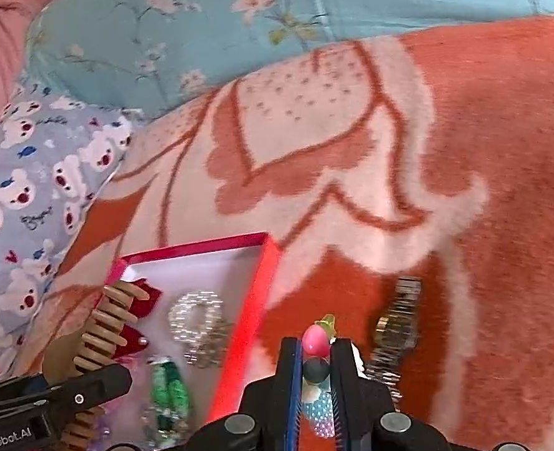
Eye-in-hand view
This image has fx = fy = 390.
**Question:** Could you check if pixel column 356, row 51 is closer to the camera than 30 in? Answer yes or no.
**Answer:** yes

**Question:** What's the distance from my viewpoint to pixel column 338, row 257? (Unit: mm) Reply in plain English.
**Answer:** The range from the camera to pixel column 338, row 257 is 330 mm.

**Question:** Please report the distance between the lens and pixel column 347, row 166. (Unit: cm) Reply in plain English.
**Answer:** The distance from the camera to pixel column 347, row 166 is 39.6 cm.

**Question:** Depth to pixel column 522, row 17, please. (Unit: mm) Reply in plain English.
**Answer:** Along the camera's viewing axis, pixel column 522, row 17 is 348 mm out.

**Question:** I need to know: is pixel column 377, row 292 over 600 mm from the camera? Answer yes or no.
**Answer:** no

